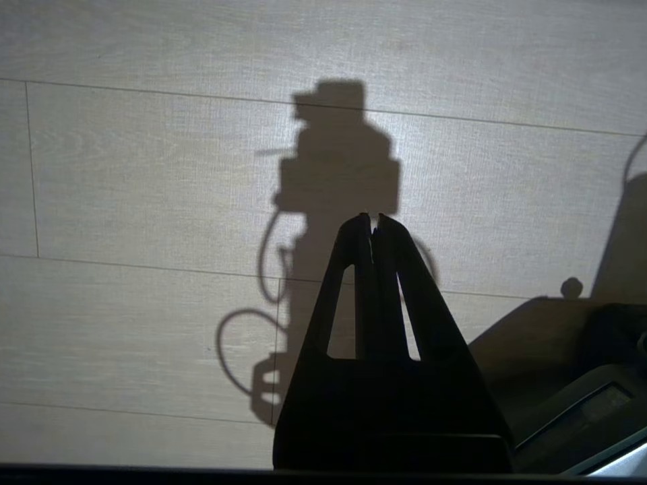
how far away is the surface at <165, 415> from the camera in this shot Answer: 56.2 cm
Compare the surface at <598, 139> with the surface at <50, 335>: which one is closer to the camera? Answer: the surface at <598, 139>
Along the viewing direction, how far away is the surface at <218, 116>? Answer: 47.8 cm
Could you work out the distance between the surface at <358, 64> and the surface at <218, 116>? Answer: 16.0 cm
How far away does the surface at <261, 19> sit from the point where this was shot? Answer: 45.5 cm
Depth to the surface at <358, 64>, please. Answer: 46.2 cm
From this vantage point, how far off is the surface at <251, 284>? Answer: 51.7 cm
